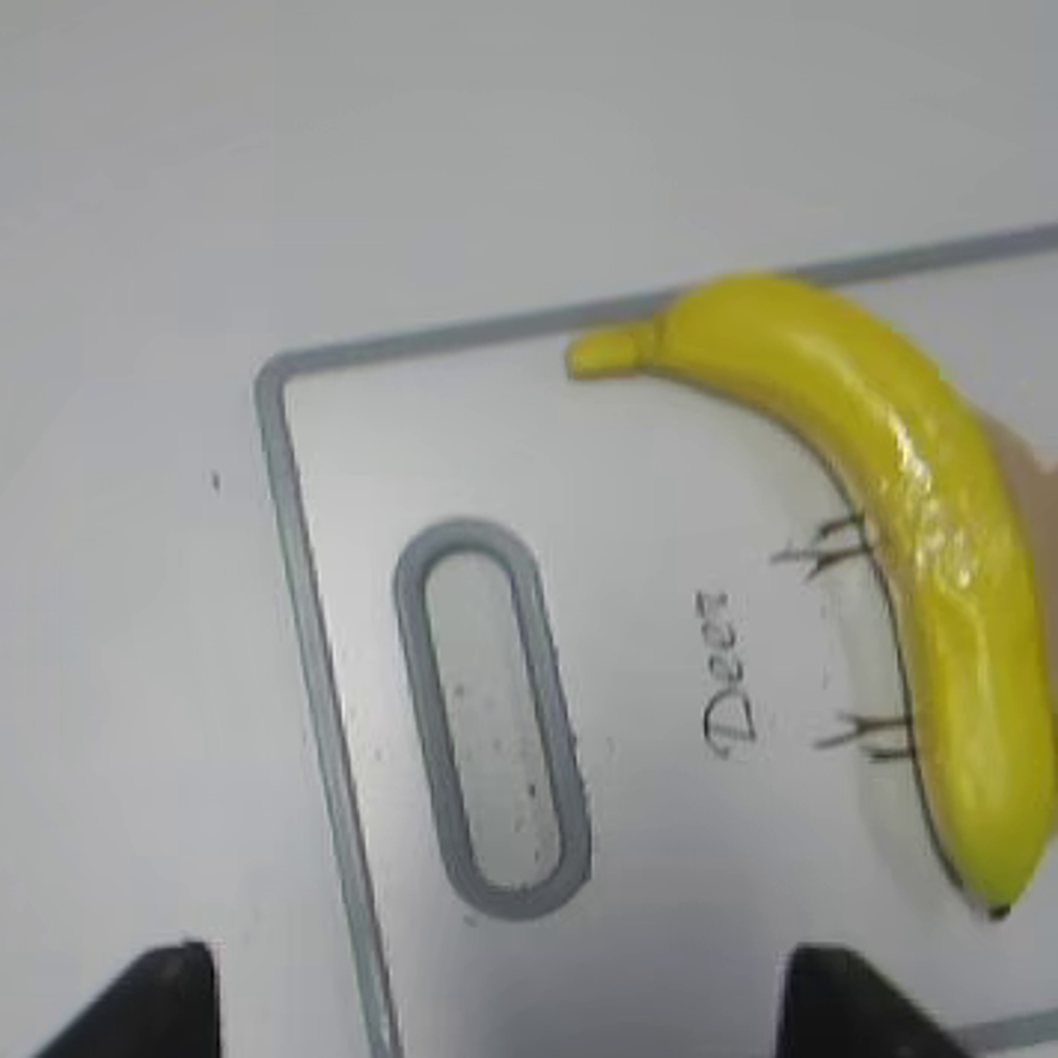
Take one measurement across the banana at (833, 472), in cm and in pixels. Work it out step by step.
Physical size ≈ 15.2 cm
Edge pixels: (695, 291), (1057, 766)
Size in the image = √((1057 - 695)² + (766 - 291)²) = 597 px
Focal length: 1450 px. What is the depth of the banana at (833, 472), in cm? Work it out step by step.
Depth = focal length × physical size / size in the image = 1450 × 15.2 / 597 = 36.9 cm
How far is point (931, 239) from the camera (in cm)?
40.8
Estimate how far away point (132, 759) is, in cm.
39.9
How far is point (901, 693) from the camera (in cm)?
39.2
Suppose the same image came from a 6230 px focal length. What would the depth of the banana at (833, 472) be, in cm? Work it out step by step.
Depth = focal length × physical size / size in the image = 6230 × 15.2 / 597 = 158.6 cm
